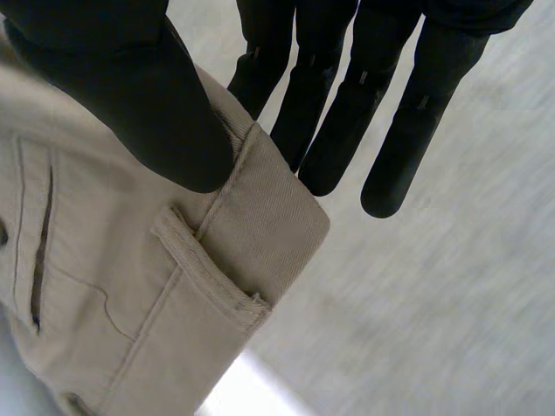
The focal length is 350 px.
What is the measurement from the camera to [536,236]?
1.652 ft

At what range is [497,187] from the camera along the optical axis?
51.7cm

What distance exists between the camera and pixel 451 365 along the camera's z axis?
521 mm

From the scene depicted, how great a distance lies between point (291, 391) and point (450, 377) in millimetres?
245

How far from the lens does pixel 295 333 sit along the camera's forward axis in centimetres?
56.1

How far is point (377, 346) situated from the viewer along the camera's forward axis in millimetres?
543

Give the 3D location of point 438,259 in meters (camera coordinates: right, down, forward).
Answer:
(0.247, 0.079, 0.531)

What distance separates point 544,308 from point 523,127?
268 mm

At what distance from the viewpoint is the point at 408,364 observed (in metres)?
0.53

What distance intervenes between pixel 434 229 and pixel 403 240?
0.164 ft

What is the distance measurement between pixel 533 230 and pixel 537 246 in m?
0.03

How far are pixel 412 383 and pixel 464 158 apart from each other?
1.165 feet

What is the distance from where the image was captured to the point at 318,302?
0.56 metres

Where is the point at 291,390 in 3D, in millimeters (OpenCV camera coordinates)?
(23, 294, 555)

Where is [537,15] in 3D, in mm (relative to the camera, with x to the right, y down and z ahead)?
(388, -288, 512)

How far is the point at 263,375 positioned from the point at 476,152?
1.582ft

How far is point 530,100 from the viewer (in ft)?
1.68

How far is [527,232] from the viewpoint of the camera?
1.660ft
